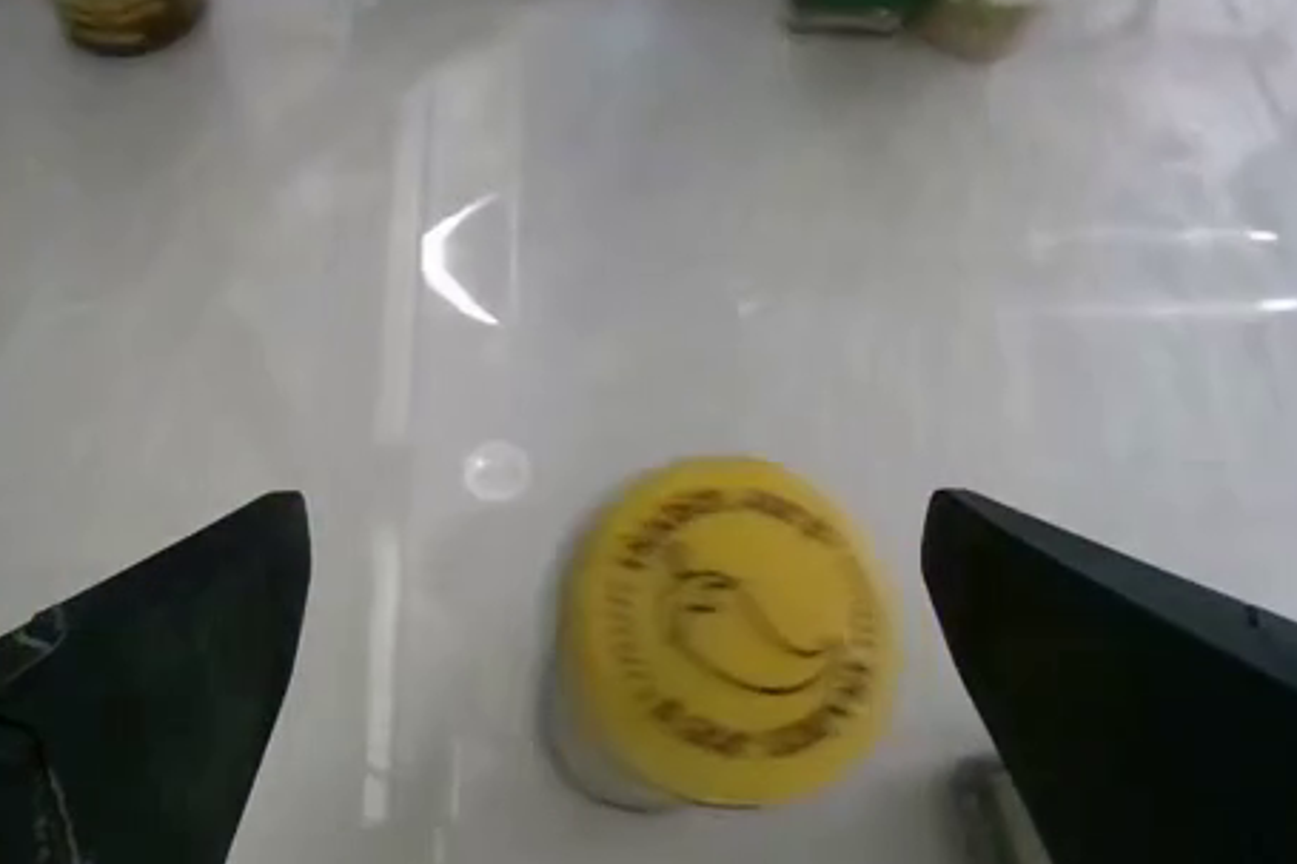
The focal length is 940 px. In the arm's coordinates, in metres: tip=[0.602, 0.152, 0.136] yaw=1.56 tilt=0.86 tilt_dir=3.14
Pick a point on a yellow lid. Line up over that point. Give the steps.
Yellow lid: pixel (731, 643)
Spot straight below the gripper: (626, 604)
Error right in the picture ≈ 0.014 m
Error up in the picture ≈ -0.006 m
Picture right, in the arm's axes = (cos(yaw), sin(yaw)) = (cos(1.56), sin(1.56)) = (0.011, 1.000)
Picture up, in the arm's axes = (-sin(yaw), cos(yaw)) = (-1.000, 0.011)
Move = error right × picture right + error up × picture up = 0.014 × (0.011, 1.000) + (-0.006) × (-1.000, 0.011) = (0.006, 0.014) m
Target = tip + move = (0.602, 0.152) + (0.006, 0.014) = (0.608, 0.166) m
Length of the move = √(0.006² + 0.014²) = 0.015 m
Lined up before moving (within 0.02 m)? 0.015 < 0.02, so yes
